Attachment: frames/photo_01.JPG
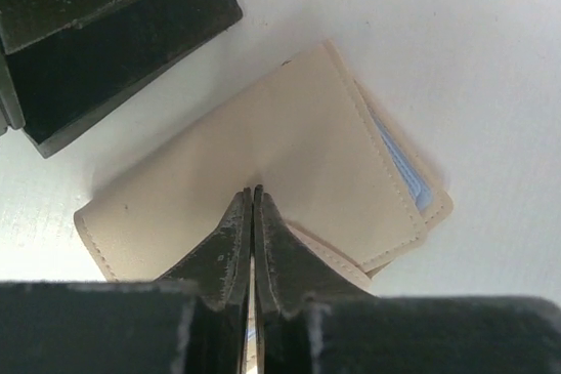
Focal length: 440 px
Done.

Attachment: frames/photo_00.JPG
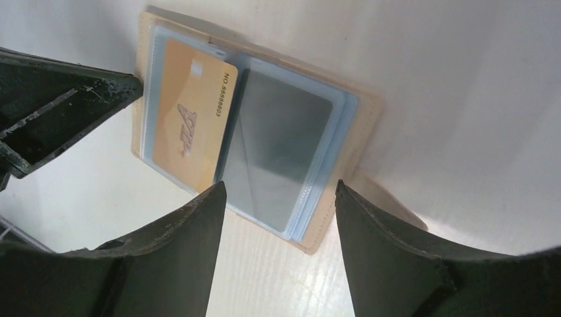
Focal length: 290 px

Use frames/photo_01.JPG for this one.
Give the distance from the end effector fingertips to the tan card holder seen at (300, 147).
1.0 inches
